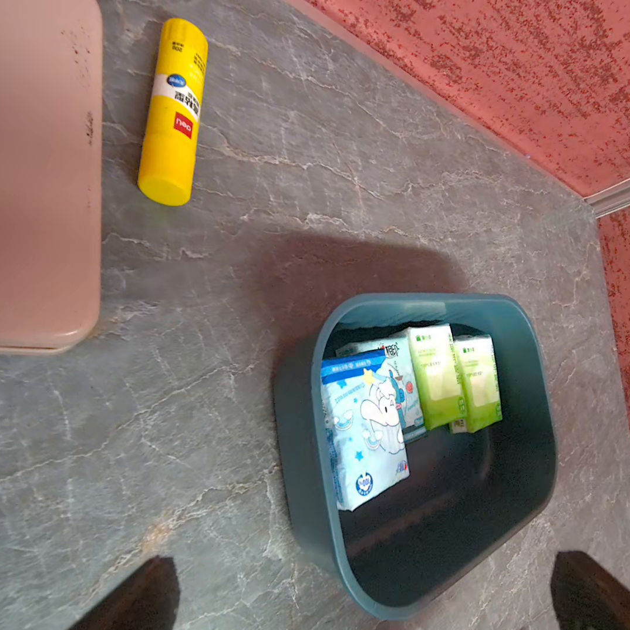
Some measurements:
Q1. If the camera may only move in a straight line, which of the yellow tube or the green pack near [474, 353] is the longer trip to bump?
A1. the green pack

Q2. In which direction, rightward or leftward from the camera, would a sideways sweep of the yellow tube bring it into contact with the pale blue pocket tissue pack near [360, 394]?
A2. rightward

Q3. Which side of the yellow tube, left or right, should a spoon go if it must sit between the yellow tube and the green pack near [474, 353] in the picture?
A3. right

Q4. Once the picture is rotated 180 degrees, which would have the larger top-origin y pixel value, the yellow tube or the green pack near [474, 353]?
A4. the yellow tube

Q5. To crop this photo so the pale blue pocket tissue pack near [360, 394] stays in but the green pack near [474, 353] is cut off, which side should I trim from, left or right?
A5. right

